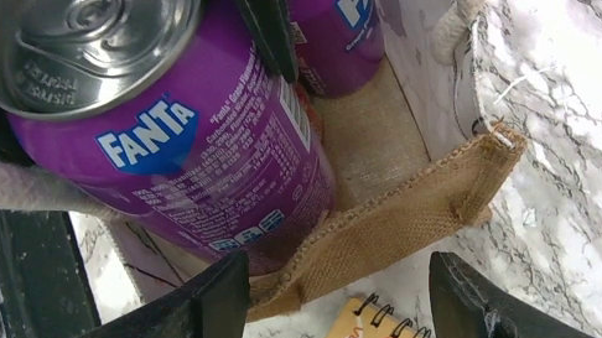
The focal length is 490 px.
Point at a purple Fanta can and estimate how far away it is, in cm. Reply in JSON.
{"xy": [124, 68], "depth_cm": 9.9}
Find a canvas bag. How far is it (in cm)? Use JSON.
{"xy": [404, 166], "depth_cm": 29.9}
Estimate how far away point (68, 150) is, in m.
0.103
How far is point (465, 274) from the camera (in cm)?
11.9
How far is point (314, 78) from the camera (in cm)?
28.2
